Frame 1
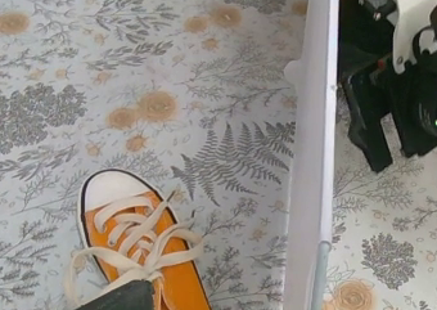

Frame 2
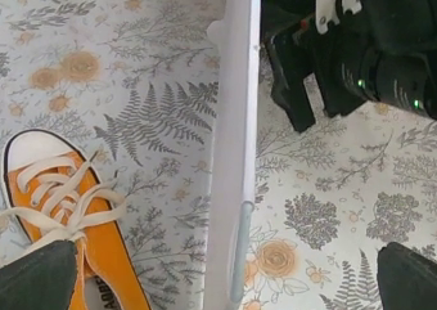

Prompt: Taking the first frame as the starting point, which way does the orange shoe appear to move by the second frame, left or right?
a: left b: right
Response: a: left

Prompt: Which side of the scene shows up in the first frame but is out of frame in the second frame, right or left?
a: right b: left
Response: b: left

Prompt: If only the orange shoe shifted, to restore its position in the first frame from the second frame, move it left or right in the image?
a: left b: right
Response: b: right

